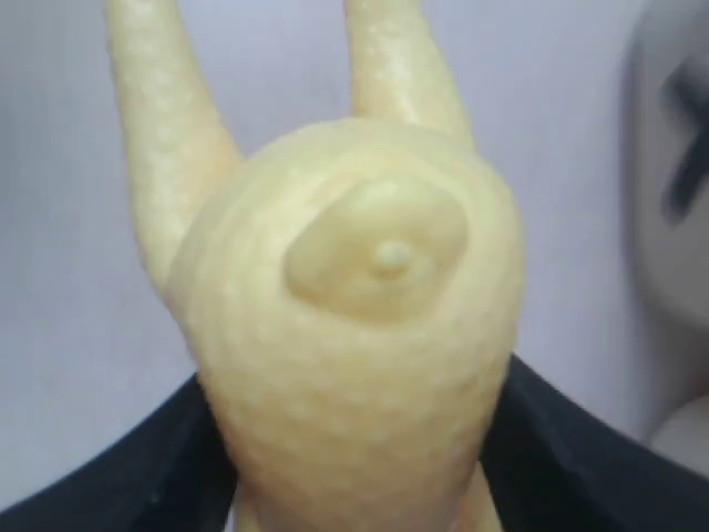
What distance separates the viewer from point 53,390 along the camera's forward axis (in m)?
0.238

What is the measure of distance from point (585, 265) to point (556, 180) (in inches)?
1.62

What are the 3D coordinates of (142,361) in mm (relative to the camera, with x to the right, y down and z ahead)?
(-94, 53, 244)

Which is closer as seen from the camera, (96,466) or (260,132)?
(96,466)

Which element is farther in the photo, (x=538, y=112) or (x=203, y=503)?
(x=538, y=112)

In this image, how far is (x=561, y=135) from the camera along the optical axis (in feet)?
0.798

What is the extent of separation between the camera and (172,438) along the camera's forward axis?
7.7cm

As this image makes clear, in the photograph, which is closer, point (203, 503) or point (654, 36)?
point (203, 503)

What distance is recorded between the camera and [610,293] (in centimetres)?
25.2

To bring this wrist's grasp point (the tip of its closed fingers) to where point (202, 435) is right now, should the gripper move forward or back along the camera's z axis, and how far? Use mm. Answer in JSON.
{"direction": "back", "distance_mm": 38}

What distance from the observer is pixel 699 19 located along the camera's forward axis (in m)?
0.199

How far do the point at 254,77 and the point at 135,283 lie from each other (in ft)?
0.337

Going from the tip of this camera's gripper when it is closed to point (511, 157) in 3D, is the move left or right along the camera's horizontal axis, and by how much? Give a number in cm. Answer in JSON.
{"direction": "right", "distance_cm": 6.8}

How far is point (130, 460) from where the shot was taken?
7.3cm

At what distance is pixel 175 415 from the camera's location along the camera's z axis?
0.270 feet

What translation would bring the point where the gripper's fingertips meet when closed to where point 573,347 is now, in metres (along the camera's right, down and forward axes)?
(0.100, 0.014, 0.133)

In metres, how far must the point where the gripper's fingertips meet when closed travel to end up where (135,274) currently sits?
0.151

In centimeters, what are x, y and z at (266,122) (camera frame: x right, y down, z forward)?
(-3.7, -5.1, 23.3)

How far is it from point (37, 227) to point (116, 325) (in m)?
0.052

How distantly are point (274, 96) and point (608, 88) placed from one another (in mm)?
147

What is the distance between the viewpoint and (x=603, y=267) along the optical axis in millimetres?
250

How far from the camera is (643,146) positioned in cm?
23.4

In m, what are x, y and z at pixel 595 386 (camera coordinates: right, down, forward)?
(0.113, 0.067, 0.256)

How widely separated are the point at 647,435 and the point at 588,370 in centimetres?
4.6

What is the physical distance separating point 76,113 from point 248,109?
68mm
